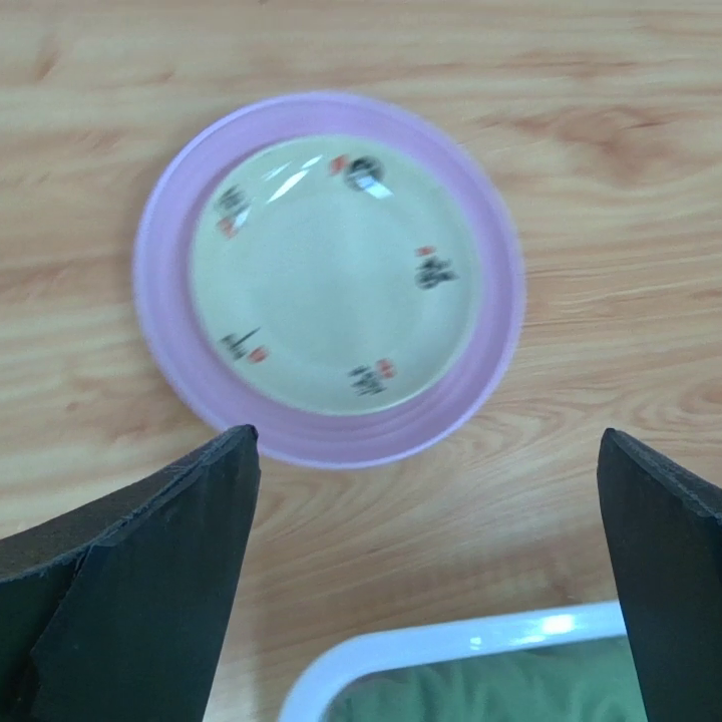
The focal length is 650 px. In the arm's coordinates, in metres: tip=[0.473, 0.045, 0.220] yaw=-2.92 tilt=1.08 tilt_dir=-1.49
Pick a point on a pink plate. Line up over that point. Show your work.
Pink plate: pixel (326, 442)
Where the gripper would land: (333, 473)
Error right in the picture ≈ -0.007 m
Error up in the picture ≈ 0.015 m
Picture right, in the arm's axes = (cos(yaw), sin(yaw)) = (cos(-2.92), sin(-2.92)) = (-0.976, -0.220)
Picture up, in the arm's axes = (-sin(yaw), cos(yaw)) = (0.220, -0.976)
Move = error right × picture right + error up × picture up = -0.007 × (-0.976, -0.220) + 0.015 × (0.220, -0.976) = (0.010, -0.013) m
Target = tip + move = (0.473, 0.045) + (0.010, -0.013) = (0.483, 0.032) m
Distance to move = √(0.010² + (-0.013)²) = 0.016 m
Lined up before the move (within 0.02 m)? 0.016 < 0.02, so yes
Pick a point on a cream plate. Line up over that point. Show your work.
Cream plate: pixel (335, 272)
Where the gripper would land: (333, 473)
Error right in the picture ≈ -0.004 m
Error up in the picture ≈ 0.108 m
Picture right, in the arm's axes = (cos(yaw), sin(yaw)) = (cos(-2.92), sin(-2.92)) = (-0.976, -0.220)
Picture up, in the arm's axes = (-sin(yaw), cos(yaw)) = (0.220, -0.976)
Move = error right × picture right + error up × picture up = -0.004 × (-0.976, -0.220) + 0.108 × (0.220, -0.976) = (0.028, -0.105) m
Target = tip + move = (0.473, 0.045) + (0.028, -0.105) = (0.501, -0.060) m
Distance to move = √(0.028² + (-0.105)²) = 0.109 m
Lined up before the move (within 0.02 m)? 0.109 ≥ 0.02, so no
